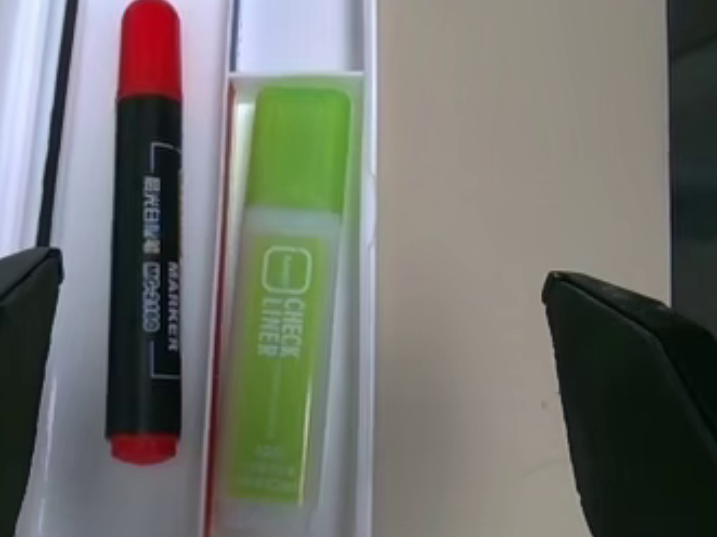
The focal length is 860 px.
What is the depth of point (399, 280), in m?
0.22
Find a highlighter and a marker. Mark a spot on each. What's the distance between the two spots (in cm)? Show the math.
Highlighter: at (302, 126), depth ≈ 21.9 cm
Marker: at (144, 325), depth ≈ 20.6 cm
Gap across the image ≈ 6.3 cm
Depth gap = 21.9 − 20.6 = 1.3 cm
Straight-line distance = √(gap across the image² + depth gap²) = √(6.3² + 1.3²) = 6.4 cm
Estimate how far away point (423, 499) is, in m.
0.20
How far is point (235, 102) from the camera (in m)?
0.23
